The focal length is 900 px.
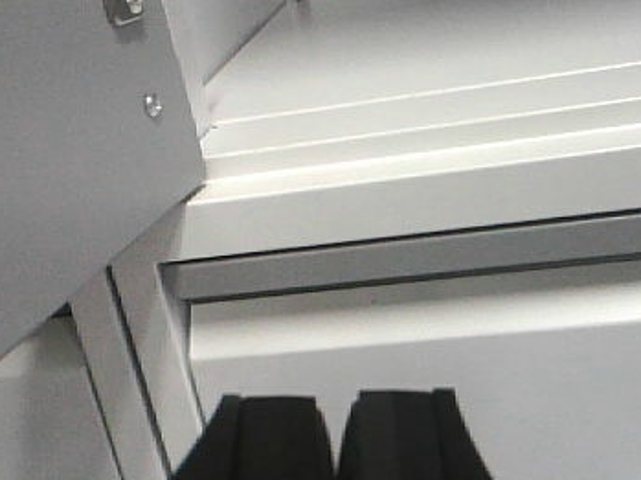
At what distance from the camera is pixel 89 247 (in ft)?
0.928

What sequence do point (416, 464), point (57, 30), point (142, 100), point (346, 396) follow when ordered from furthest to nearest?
point (346, 396)
point (142, 100)
point (57, 30)
point (416, 464)

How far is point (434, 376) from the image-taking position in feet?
1.190

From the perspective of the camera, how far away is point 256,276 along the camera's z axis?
36.2 cm

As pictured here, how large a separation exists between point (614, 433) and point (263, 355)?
5.62 inches

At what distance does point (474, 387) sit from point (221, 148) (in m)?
0.143

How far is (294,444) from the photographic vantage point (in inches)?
4.11

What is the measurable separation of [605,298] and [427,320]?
0.069 meters

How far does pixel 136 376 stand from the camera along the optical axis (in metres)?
0.388

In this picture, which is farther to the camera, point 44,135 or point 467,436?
point 44,135

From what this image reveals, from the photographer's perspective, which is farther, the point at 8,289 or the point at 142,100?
the point at 142,100

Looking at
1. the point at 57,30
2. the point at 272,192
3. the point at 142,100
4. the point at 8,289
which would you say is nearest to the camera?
the point at 8,289

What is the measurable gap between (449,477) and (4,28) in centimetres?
20.0

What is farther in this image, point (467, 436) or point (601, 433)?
point (601, 433)

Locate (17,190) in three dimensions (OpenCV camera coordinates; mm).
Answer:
(-83, -14, 251)

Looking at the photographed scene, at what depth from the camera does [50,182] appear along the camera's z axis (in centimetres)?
26.5

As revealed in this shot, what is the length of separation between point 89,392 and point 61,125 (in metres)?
0.158

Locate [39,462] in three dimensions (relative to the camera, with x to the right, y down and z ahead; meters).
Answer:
(-0.125, 0.099, 0.410)

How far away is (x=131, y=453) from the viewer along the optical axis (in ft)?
1.316

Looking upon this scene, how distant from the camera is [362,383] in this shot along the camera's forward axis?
369mm

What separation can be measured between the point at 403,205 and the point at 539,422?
0.105 m

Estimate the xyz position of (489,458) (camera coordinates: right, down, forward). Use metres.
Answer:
(0.069, 0.089, 0.372)

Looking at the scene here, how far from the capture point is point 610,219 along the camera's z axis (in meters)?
0.331
